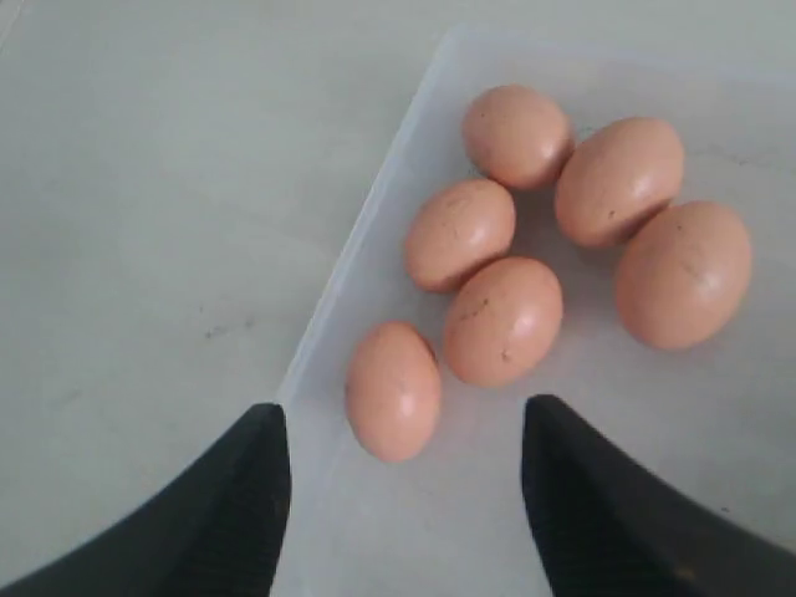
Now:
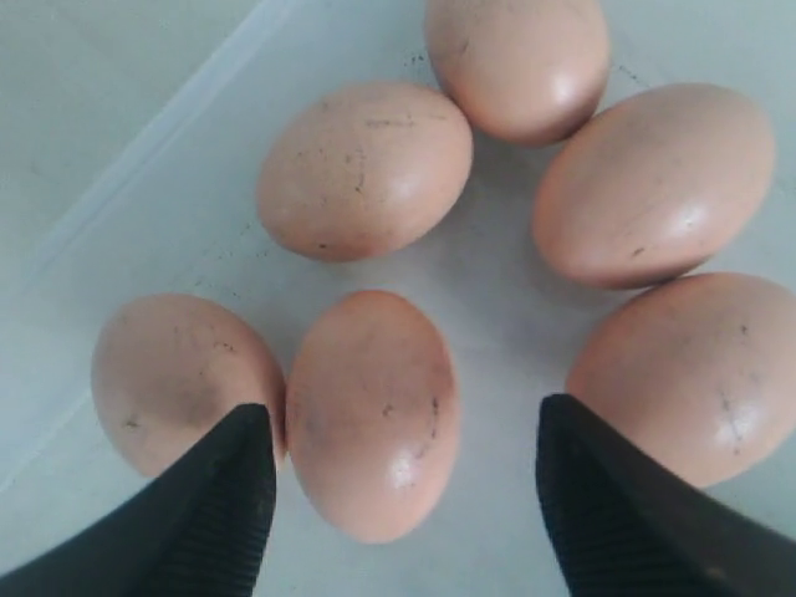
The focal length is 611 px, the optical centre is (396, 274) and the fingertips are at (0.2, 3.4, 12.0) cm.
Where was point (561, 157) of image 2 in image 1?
[558, 185]
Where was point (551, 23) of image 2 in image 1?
[528, 120]
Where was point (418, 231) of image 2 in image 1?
[497, 251]
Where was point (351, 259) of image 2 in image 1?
[463, 282]
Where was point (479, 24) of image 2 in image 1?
[491, 137]
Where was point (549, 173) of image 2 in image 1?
[555, 196]
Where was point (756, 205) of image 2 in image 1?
[677, 166]
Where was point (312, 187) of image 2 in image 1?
[429, 247]
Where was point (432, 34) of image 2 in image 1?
[470, 152]
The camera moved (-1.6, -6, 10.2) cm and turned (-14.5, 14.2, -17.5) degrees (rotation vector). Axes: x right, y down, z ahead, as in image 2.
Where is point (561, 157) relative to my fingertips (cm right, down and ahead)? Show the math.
Same point in image 1: (558, 185)
Lens distortion: small
With the camera's turn undone = (558, 185) rotated by (14.5, -14.2, 17.5) degrees = (453, 59)
Shift in x = 453 - 561 = -108 px
Pixels from centre = 453 - 396 = 57 px
Depth = (focal length * move right - pixels from centre * move ahead) / shift = (611 * (-1.6) - 57 * 10.2) / (-108) = (-977.6 - 581.4) / (-108) = -1559 / (-108) = 14.4 cm
Right of the camera = (x - centre x) * depth / focal length = (561 - 396) * 14.4 / 611 = 3.9 cm
Down from the camera = (y - centre y) * depth / focal length = (157 - 274) * 14.4 / 611 = -2.8 cm
From the fingertips = (right, down, depth) - fingertips = (3.9, -2.8, 14.4) - (0.2, 3.4, 12.0) = (3.7, -6.2, 2.4) cm
Between the fingers? no
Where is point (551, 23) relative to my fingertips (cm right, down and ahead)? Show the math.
Same point in image 1: (528, 120)
Lens distortion: small
With the camera's turn undone = (528, 120) rotated by (14.5, -14.2, 17.5) degrees = (448, -21)
Shift in x = 448 - 551 = -103 px
Pixels from centre = 448 - 396 = 52 px
Depth = (focal length * move right - pixels from centre * move ahead) / shift = (611 * (-1.6) - 52 * 10.2) / (-103) = (-977.6 - 530.4) / (-103) = -1508 / (-103) = 14.6 cm
Right of the camera = (x - centre x) * depth / focal length = (551 - 396) * 14.6 / 611 = 3.7 cm
Down from the camera = (y - centre y) * depth / focal length = (23 - 274) * 14.6 / 611 = -6.0 cm
From the fingertips = (right, down, depth) - fingertips = (3.7, -6.0, 14.6) - (0.2, 3.4, 12.0) = (3.5, -9.4, 2.6) cm
Between the fingers? no
